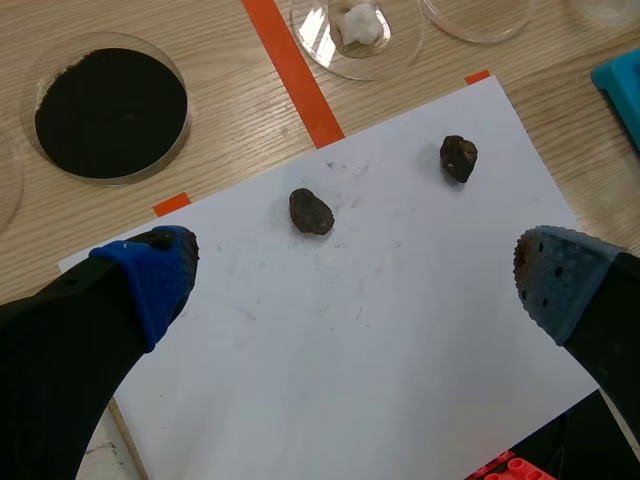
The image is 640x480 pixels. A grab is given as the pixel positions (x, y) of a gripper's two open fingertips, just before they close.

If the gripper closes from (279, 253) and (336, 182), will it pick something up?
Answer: Yes

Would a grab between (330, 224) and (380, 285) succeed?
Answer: No

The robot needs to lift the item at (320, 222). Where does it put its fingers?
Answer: [[287, 245], [329, 189]]

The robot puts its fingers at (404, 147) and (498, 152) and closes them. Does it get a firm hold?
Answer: Yes

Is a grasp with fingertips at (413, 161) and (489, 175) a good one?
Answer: Yes

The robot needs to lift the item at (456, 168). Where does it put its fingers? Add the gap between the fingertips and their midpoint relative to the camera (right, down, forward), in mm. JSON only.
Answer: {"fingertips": [[422, 158], [482, 166]], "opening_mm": 41, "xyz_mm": [82, -54, 249]}

